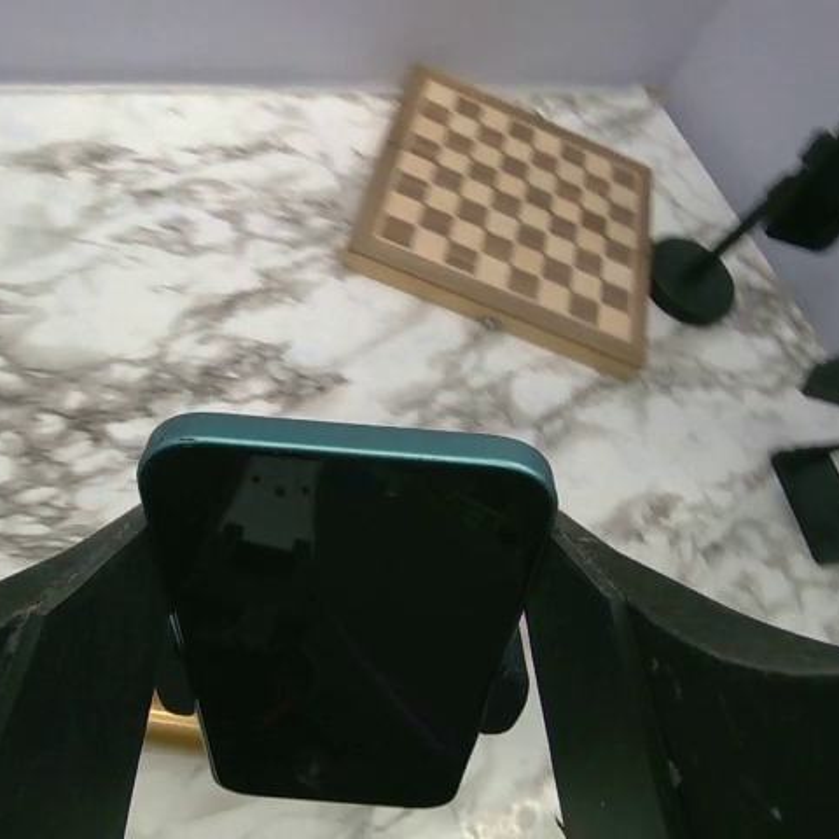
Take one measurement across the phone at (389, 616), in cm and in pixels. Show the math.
Real size: about 6.8 cm
Edges: (175, 599), (515, 626)
Apparent size = sqrt((515 - 175)^2 + (626 - 599)^2) = 341 px
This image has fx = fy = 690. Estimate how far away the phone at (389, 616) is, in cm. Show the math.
Distance from the camera = focal length * real size / apparent size = 690 * 6.8 / 341 = 13.8 cm
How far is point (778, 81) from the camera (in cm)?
77.5
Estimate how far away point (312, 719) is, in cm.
16.2
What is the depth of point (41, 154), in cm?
55.7
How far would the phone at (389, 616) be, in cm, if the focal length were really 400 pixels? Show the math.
Distance from the camera = focal length * real size / apparent size = 400 * 6.8 / 341 = 8.0 cm
